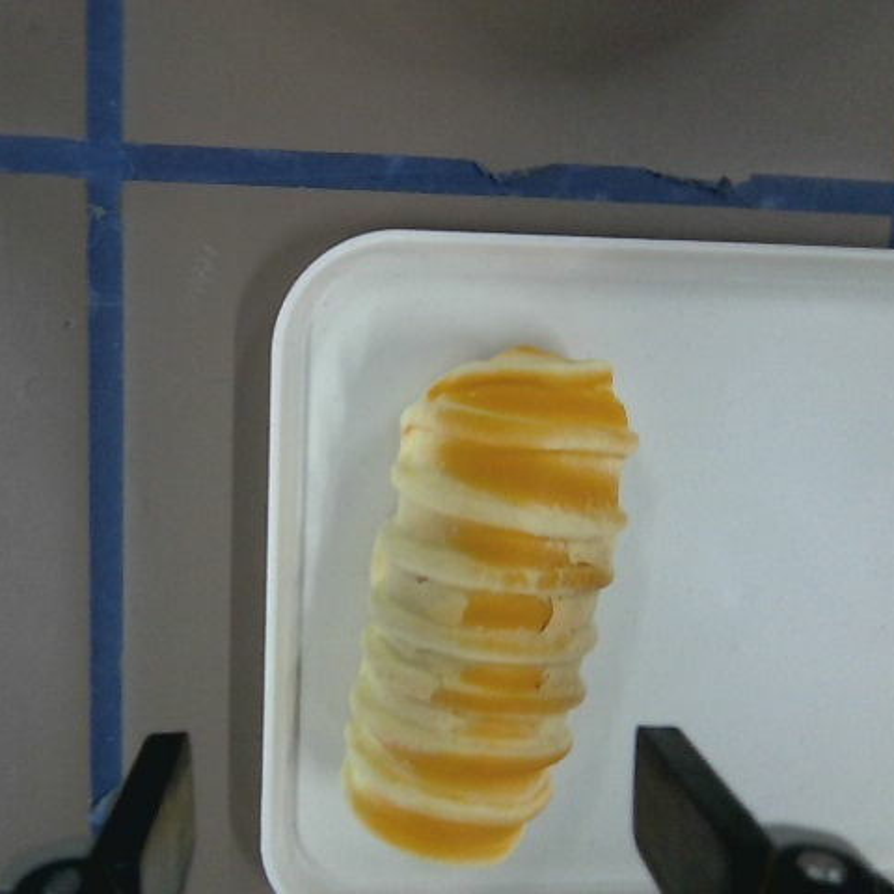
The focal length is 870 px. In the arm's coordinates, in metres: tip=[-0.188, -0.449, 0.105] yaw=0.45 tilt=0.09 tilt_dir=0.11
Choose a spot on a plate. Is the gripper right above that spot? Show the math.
Plate: at (770, 606)
Spot straight below the gripper: (363, 610)
Gap right in the picture: about 0.134 m
Gap up in the picture: about -0.012 m
Picture right, in the arm's axes = (cos(yaw), sin(yaw)) = (cos(0.45), sin(0.45)) = (0.900, 0.435)
Picture up, in the arm's axes = (-sin(yaw), cos(yaw)) = (-0.435, 0.900)
Move = gap right * picture right + gap up * picture up = 0.134 * (0.900, 0.435) + (-0.012) * (-0.435, 0.900) = (0.126, 0.047) m
New position = tip + move = (-0.188, -0.449) + (0.126, 0.047) = (-0.062, -0.402) m
Distance to move = sqrt(0.126^2 + 0.047^2) = 0.134 m
Lined up (within 0.02 m)? 0.134 >= 0.02, so no
